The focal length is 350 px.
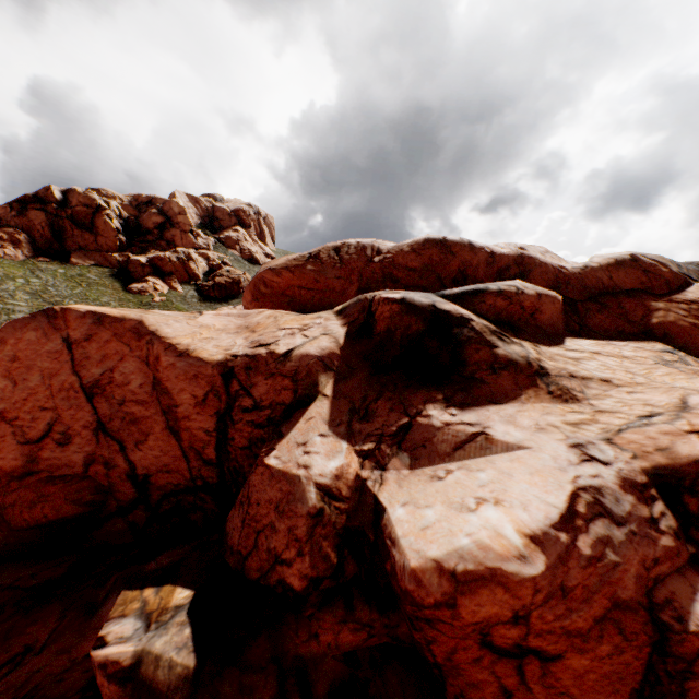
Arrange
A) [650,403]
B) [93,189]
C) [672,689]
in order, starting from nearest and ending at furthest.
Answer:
1. [672,689]
2. [650,403]
3. [93,189]

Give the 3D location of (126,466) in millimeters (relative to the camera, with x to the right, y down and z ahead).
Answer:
(-10594, 5569, 16578)

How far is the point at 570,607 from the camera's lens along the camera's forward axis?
7633 mm

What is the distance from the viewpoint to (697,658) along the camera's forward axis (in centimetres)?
724

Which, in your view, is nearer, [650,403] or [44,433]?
[650,403]

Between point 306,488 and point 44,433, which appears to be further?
point 44,433

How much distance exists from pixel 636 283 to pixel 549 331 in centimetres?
830

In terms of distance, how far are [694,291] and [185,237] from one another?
242 ft

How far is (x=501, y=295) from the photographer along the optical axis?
18516 mm

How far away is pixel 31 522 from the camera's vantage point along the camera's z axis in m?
15.5

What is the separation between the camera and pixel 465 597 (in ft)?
25.0

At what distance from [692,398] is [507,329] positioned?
7.26 metres

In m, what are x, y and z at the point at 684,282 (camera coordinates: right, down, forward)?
(20.94, -4.20, 21.86)

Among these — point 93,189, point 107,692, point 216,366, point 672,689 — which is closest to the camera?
point 672,689

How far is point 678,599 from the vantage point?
7.71 metres

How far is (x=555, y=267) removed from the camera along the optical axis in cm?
2222

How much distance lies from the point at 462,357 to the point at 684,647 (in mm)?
10466

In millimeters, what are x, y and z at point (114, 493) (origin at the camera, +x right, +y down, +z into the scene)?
(-11154, 6806, 16562)

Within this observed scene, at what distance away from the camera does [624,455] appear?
400 inches

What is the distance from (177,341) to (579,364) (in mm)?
18341

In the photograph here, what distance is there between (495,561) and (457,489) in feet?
9.00

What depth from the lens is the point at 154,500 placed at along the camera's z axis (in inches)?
650

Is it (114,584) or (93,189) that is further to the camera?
(93,189)
